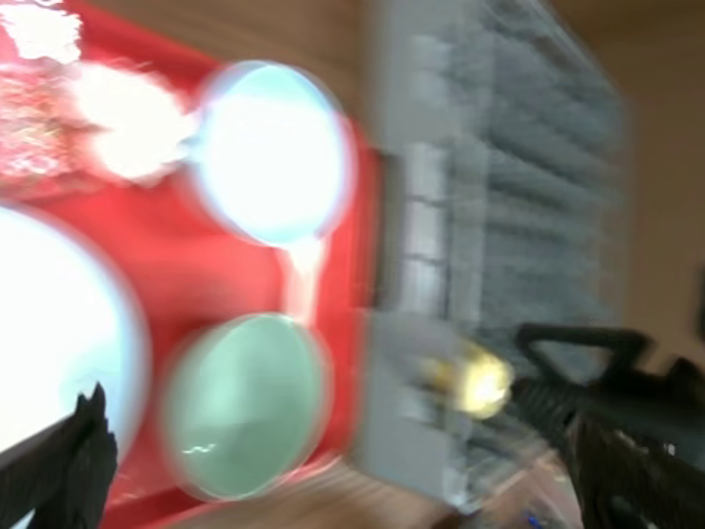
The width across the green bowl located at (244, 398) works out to 11.3 centimeters.
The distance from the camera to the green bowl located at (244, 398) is 35.1 centimeters.
